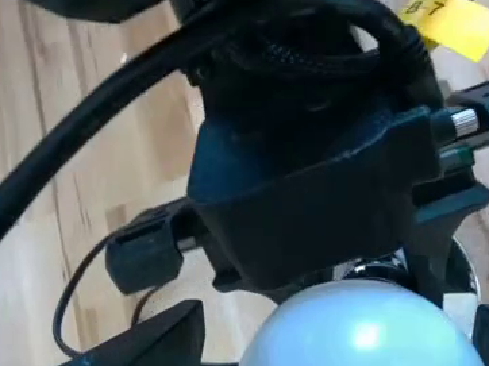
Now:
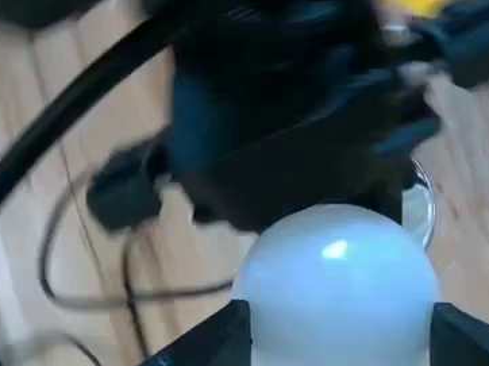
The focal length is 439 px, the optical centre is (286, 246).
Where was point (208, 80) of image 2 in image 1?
moved
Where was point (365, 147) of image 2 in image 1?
moved
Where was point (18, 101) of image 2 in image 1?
[17, 142]
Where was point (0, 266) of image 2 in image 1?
out of view
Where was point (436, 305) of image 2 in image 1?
on the gripper
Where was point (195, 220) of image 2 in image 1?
moved
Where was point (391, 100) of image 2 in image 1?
moved
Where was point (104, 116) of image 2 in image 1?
[101, 164]
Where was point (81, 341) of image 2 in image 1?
out of view
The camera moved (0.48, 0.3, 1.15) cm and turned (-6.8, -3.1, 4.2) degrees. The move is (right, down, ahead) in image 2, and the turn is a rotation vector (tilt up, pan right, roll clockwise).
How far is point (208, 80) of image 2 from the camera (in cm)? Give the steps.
In image 1: it moved, so can't triangulate
Estimated depth ~ 11.4 cm
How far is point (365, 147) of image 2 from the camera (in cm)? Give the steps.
In image 1: it moved, so can't triangulate
Estimated depth ~ 10.6 cm
